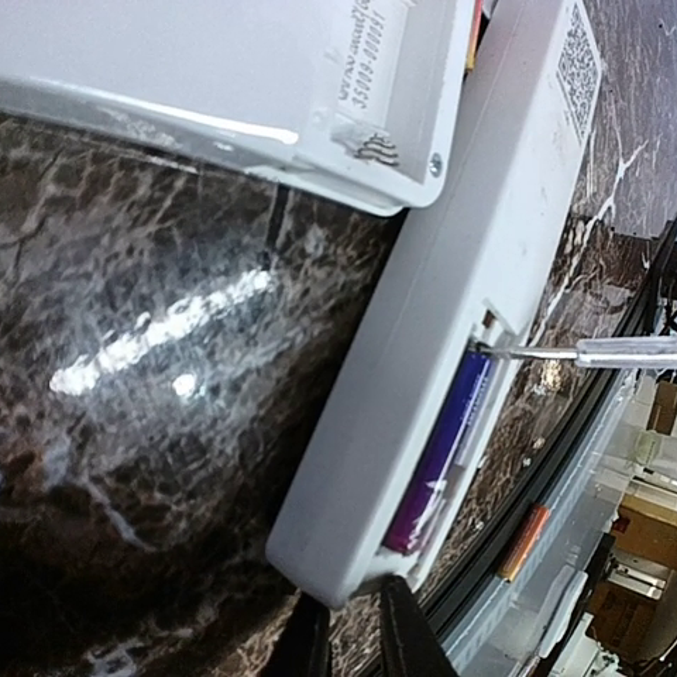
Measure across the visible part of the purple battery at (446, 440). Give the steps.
Real size: about 4.2 cm
Edges: (399, 552), (484, 354)
Size in pixels = sqrt((484 - 399)^2 + (552 - 354)^2) = 215 px
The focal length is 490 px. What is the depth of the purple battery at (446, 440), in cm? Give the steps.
Depth = focal length * real size / size in pixels = 490 * 4.2 / 215 = 9.6 cm
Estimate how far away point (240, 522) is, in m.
0.08
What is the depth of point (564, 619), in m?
0.51
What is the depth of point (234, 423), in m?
0.07
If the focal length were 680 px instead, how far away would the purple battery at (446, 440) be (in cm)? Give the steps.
Depth = focal length * real size / size in pixels = 680 * 4.2 / 215 = 13.3 cm
